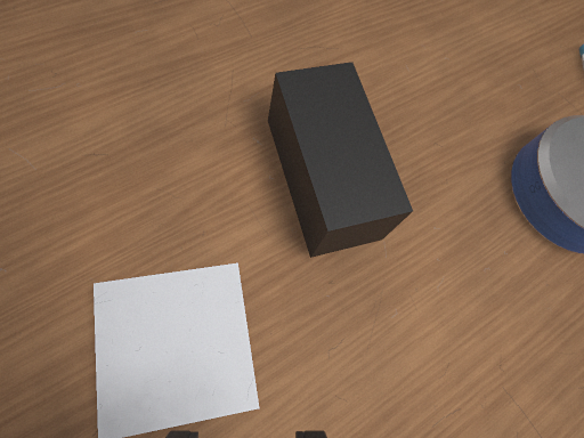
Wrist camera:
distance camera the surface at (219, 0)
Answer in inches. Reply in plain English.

I'd estimate 12.0 inches.

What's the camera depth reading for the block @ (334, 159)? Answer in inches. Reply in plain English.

Roughly 8.6 inches from the viewpoint.

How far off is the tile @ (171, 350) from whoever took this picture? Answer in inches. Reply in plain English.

Depth: 8.4 inches.

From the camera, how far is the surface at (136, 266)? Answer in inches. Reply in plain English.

Somewhere near 9.0 inches.

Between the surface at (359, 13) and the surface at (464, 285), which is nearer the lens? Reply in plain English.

The surface at (464, 285) is the nearer one.

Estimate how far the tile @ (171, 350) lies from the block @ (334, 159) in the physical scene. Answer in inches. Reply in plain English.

Somewhere around 5.0 inches.

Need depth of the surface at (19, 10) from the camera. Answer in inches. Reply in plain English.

It's about 10.9 inches away.

